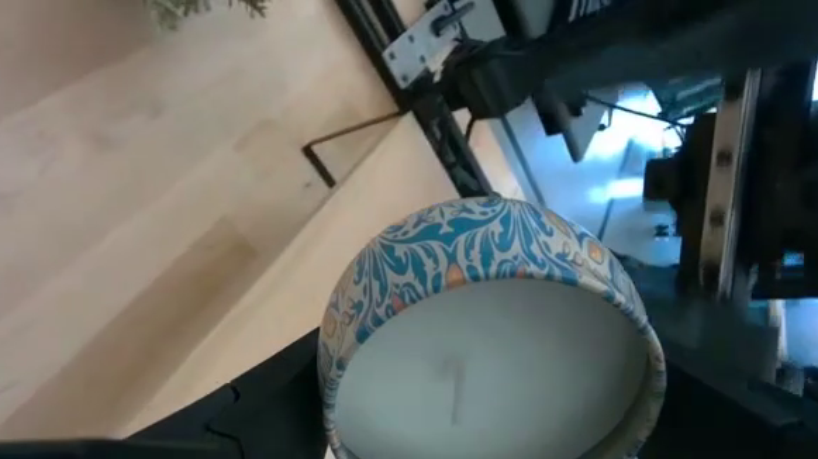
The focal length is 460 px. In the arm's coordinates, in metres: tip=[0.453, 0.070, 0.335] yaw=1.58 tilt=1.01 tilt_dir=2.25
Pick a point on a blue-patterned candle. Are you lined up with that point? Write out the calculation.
Blue-patterned candle: pixel (490, 365)
Where the gripper would land if lowered vertically: (66, 348)
Offset right in the picture: about -0.018 m (measured in the arm's xy plane; from this camera angle, the point appears right of the landing spot)
Offset up in the picture: about -0.006 m
Picture right, in the arm's axes = (cos(yaw), sin(yaw)) = (cos(1.58), sin(1.58)) = (-0.009, 1.000)
Picture up, in the arm's axes = (-sin(yaw), cos(yaw)) = (-1.000, -0.009)
Move = offset right * picture right + offset up * picture up = -0.018 * (-0.009, 1.000) + (-0.006) * (-1.000, -0.009) = (0.006, -0.018) m
New position = tip + move = (0.453, 0.070) + (0.006, -0.018) = (0.459, 0.052) m
Distance to move = sqrt(0.006^2 + (-0.018)^2) = 0.019 m
Lined up (within 0.02 m)? 0.019 < 0.02, so yes
